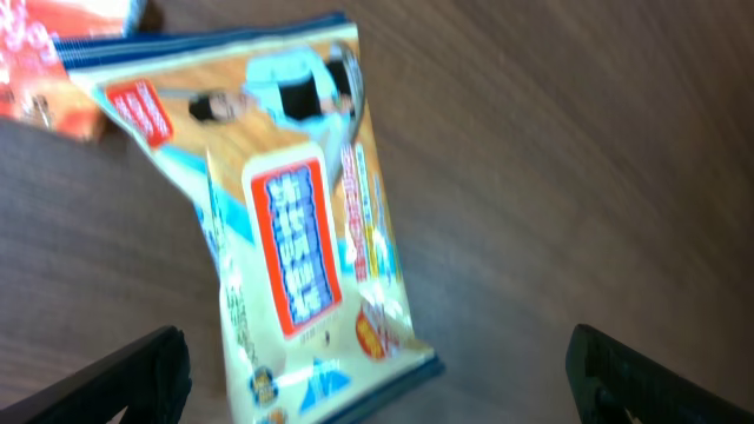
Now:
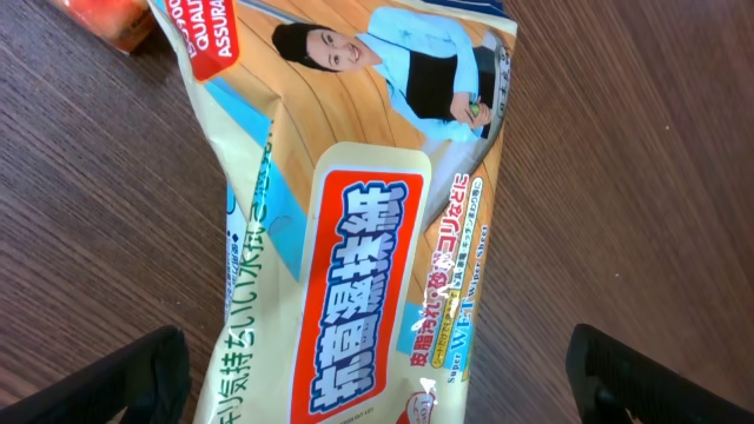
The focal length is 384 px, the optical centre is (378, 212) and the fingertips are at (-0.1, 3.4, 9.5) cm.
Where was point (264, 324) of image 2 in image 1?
[244, 277]
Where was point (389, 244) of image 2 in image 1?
[309, 206]
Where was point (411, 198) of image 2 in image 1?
[314, 173]
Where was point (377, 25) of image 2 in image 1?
[252, 73]
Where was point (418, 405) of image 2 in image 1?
[370, 305]
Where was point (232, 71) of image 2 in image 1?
[173, 140]
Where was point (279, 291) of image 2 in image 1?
[246, 256]
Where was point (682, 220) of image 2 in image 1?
[535, 122]
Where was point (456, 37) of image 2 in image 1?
[308, 58]
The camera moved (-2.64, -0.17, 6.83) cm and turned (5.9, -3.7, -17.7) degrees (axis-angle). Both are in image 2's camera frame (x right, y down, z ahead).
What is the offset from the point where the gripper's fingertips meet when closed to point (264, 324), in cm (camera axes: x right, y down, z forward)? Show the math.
Match in image 1: (244, 277)
Lens distortion: small
Without the rotation = (244, 277) rotated by (-5.9, 3.7, 17.7) degrees = (250, 276)
Parallax in y = 276 - 324 = -48 px
Pixels from centre = 276 - 212 = 64 px
Depth = (focal length · move down - pixels from centre · move ahead) / parallax = (384 · (-0.17) - 64 · 6.83) / (-48) = (-65.28 - 437.12) / (-48) = -502.4 / (-48) = 10.5 cm
Right of the camera = (x - centre x) · depth / focal length = (264 - 378) · 10.5 / 384 = -3.1 cm
Down from the camera = (y - centre y) · depth / focal length = (324 - 212) · 10.5 / 384 = 3.1 cm
From the fingertips = (right, down, depth) - fingertips = (-3.1, 3.1, 10.5) - (-0.1, 3.4, 9.5) = (-3.0, -0.3, 1.0) cm
Would the fingertips close on that exact spot? maybe
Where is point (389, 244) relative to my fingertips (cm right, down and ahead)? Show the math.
Match in image 1: (309, 206)
Lens distortion: small
Without the rotation = (309, 206) rotated by (-5.9, 3.7, 17.7) degrees = (333, 228)
Parallax in x = 333 - 389 = -56 px
Pixels from centre = 333 - 378 = -45 px
Depth = (focal length · move right - pixels from centre · move ahead) / parallax = (384 · (-2.64) - (-45) · 6.83) / (-56) = (-1013.76 - (-307.35)) / (-56) = -706.41 / (-56) = 12.6 cm
Right of the camera = (x - centre x) · depth / focal length = (389 - 378) · 12.6 / 384 = 0.4 cm
Down from the camera = (y - centre y) · depth / focal length = (244 - 212) · 12.6 / 384 = 1.1 cm
From the fingertips = (right, down, depth) - fingertips = (0.4, 1.1, 12.6) - (-0.1, 3.4, 9.5) = (0.5, -2.3, 3.1) cm
Would the fingertips close on that exact spot? no
